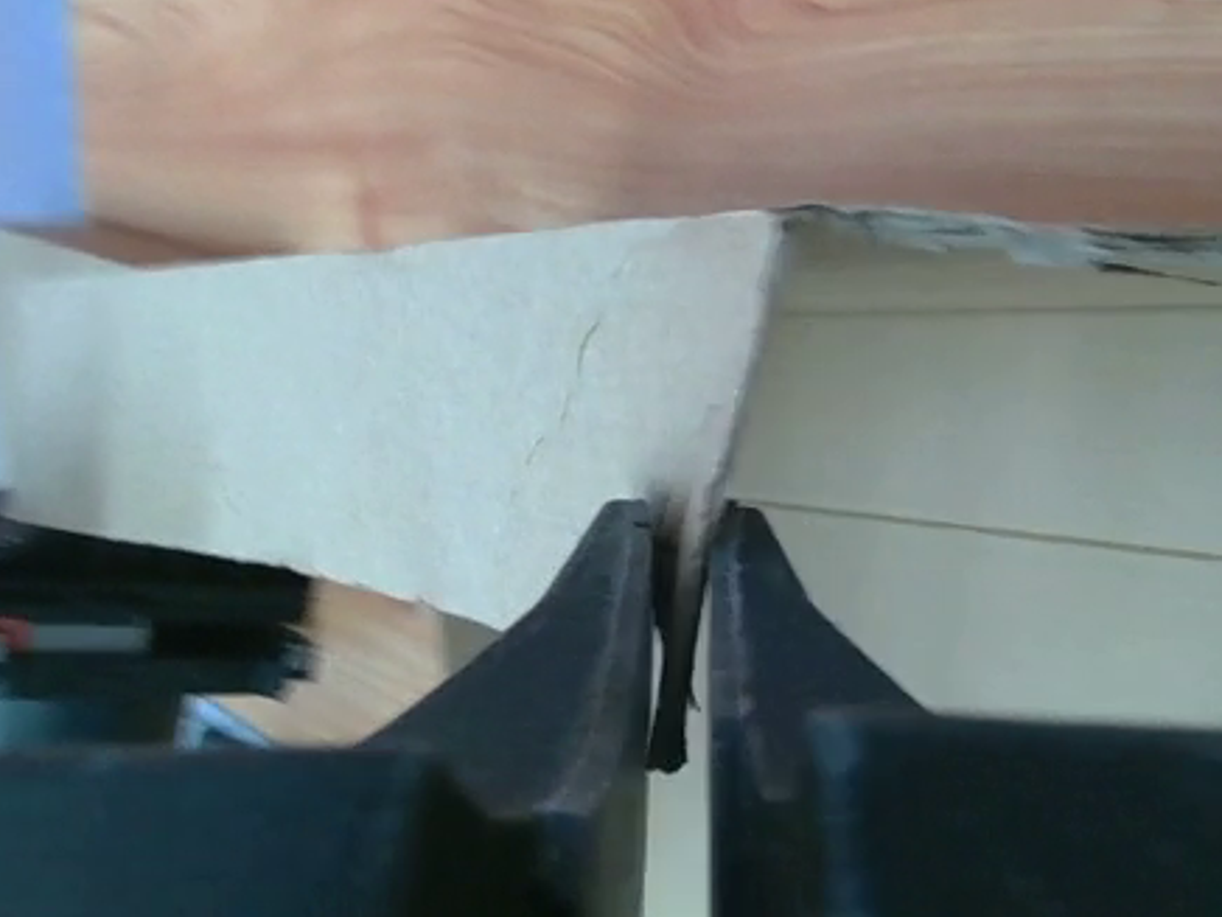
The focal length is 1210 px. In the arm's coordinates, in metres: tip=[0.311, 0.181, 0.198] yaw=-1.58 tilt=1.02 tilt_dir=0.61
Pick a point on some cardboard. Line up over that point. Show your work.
Cardboard: pixel (1097, 447)
Where the gripper would land: (1199, 393)
Offset right in the image ≈ -0.025 m
Offset up in the image ≈ -0.016 m
Image right, in the arm's axes = (cos(yaw), sin(yaw)) = (cos(-1.58), sin(-1.58)) = (-0.009, -1.000)
Image up, in the arm's axes = (-sin(yaw), cos(yaw)) = (1.000, -0.009)
Move = offset right * image right + offset up * image up = -0.025 * (-0.009, -1.000) + (-0.016) * (1.000, -0.009) = (-0.016, 0.025) m
Target = tip + move = (0.311, 0.181) + (-0.016, 0.025) = (0.295, 0.206) m
Length of the move = sqrt((-0.016)^2 + 0.025^2) = 0.030 m
Already lined up (within 0.02 m)? 0.030 >= 0.02, so no
